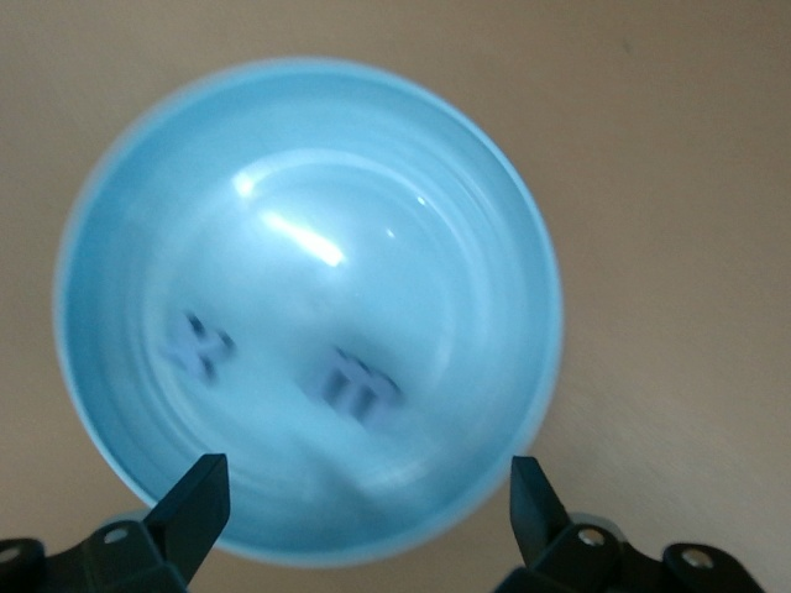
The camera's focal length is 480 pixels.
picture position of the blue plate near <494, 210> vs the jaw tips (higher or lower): higher
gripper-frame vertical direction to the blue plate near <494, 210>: up
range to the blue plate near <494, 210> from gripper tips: 12 cm
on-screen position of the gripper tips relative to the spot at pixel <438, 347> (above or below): below
